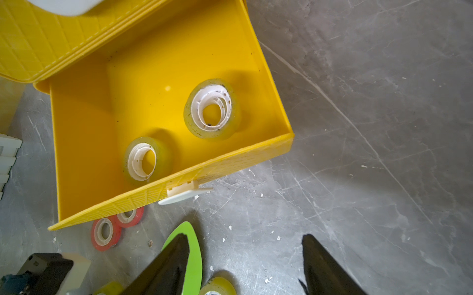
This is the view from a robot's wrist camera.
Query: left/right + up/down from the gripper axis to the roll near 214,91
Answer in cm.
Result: left 2.5 cm and up 6.4 cm
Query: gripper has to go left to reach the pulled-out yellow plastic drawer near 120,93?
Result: yes
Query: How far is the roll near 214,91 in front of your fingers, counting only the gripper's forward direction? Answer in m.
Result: roughly 0.091 m
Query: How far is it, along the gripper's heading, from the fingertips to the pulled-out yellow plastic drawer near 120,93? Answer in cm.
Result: roughly 14.3 cm
